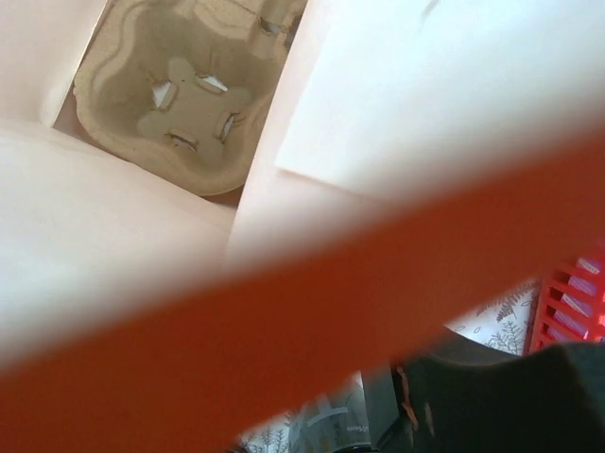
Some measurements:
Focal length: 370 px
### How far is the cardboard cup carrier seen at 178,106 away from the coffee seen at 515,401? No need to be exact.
about 25 centimetres

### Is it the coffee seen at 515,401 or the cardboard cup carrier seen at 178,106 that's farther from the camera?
the cardboard cup carrier

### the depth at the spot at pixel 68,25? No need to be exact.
about 23 centimetres

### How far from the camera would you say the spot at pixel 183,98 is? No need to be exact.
about 25 centimetres

